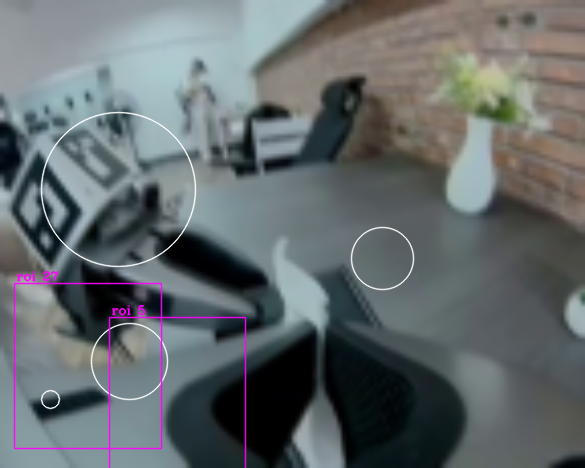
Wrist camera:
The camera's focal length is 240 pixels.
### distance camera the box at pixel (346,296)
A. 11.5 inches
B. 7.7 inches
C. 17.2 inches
B

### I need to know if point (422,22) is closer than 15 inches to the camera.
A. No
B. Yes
A

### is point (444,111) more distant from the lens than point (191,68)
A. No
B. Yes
A

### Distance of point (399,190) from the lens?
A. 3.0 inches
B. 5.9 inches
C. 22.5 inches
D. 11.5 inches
C

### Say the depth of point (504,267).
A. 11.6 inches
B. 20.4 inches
A

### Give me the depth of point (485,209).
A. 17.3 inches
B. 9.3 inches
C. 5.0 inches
A

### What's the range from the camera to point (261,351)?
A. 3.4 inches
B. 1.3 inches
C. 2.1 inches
A

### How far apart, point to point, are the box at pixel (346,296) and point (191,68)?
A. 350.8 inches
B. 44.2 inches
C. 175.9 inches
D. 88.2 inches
C

